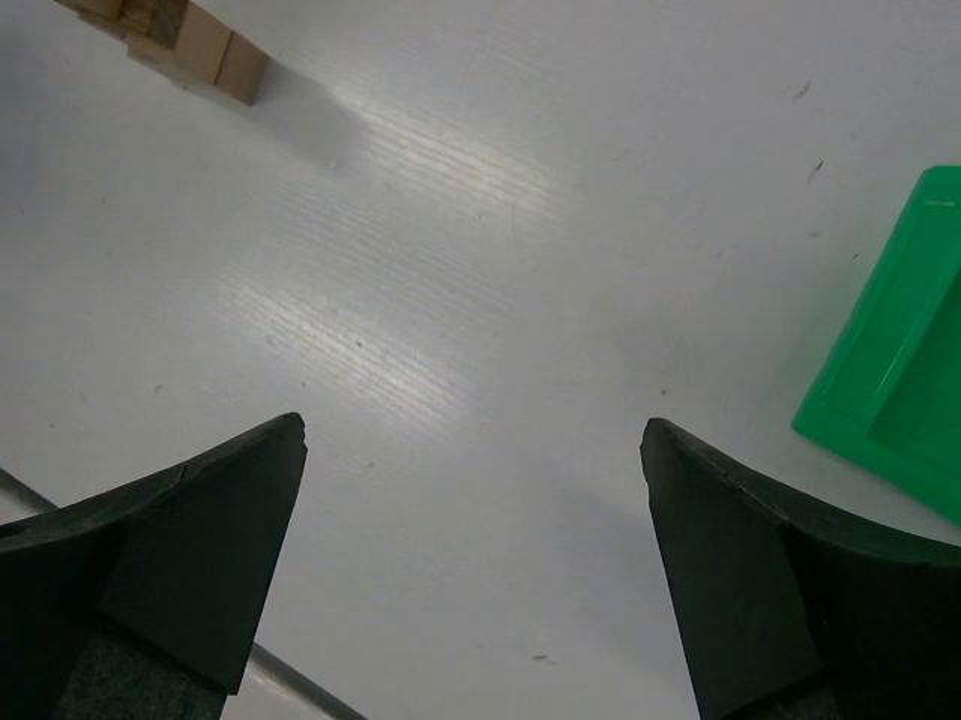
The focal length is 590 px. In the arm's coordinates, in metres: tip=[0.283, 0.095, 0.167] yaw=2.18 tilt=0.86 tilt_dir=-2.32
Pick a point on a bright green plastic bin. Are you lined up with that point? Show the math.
Bright green plastic bin: pixel (882, 404)
Where the gripper would land, going straight down: (559, 381)
Error right in the image: about 0.132 m
Error up in the image: about -0.003 m
Image right, in the arm's axes = (cos(yaw), sin(yaw)) = (cos(2.18), sin(2.18)) = (-0.572, 0.820)
Image up, in the arm's axes = (-sin(yaw), cos(yaw)) = (-0.820, -0.572)
Move = error right * image right + error up * image up = 0.132 * (-0.572, 0.820) + (-0.003) * (-0.820, -0.572) = (-0.073, 0.110) m
Goal = tip + move = (0.283, 0.095) + (-0.073, 0.110) = (0.210, 0.205) m
Distance to move = sqrt((-0.073)^2 + 0.110^2) = 0.132 m
Lined up (within 0.02 m)? 0.132 >= 0.02, so no
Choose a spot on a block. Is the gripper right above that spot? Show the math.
Block: pixel (245, 60)
Where the gripper would land, going straight down: (559, 381)
Error right in the image: about -0.166 m
Error up in the image: about 0.172 m
Image right, in the arm's axes = (cos(yaw), sin(yaw)) = (cos(2.18), sin(2.18)) = (-0.572, 0.820)
Image up, in the arm's axes = (-sin(yaw), cos(yaw)) = (-0.820, -0.572)
Move = error right * image right + error up * image up = -0.166 * (-0.572, 0.820) + 0.172 * (-0.820, -0.572) = (-0.046, -0.235) m
Goal = tip + move = (0.283, 0.095) + (-0.046, -0.235) = (0.237, -0.140) m
Distance to move = sqrt((-0.046)^2 + (-0.235)^2) = 0.239 m
Lined up (within 0.02 m)? 0.239 >= 0.02, so no
